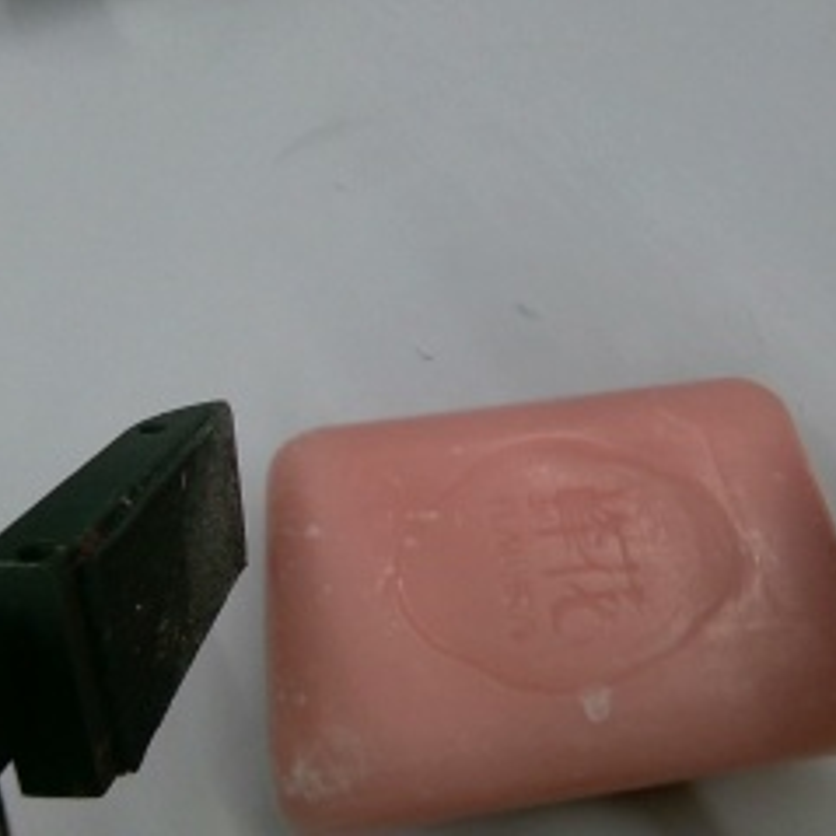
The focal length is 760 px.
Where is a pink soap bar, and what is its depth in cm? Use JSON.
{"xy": [571, 627], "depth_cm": 9.5}
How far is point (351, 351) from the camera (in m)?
0.150
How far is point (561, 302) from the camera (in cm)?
15.6
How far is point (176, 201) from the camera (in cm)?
17.0
